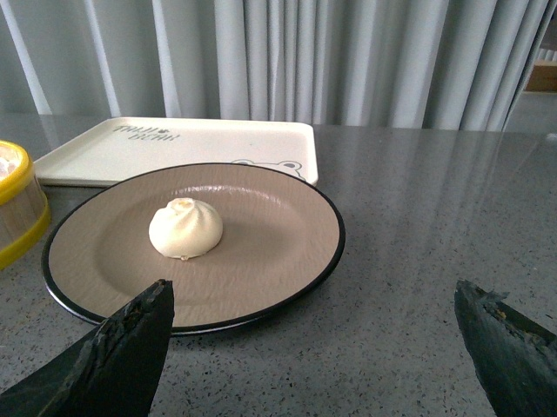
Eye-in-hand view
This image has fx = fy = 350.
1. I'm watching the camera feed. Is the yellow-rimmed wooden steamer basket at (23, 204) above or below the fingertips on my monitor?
above
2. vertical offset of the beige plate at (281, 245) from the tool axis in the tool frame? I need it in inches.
down: 3.9 inches
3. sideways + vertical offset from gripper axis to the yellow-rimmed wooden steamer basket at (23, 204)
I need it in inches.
left: 9.6 inches; down: 3.2 inches
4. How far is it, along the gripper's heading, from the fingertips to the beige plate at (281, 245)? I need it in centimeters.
approx. 16.2 centimeters
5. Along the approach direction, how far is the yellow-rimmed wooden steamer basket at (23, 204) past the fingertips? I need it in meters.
approx. 0.200 meters
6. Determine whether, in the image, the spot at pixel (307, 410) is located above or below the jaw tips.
below
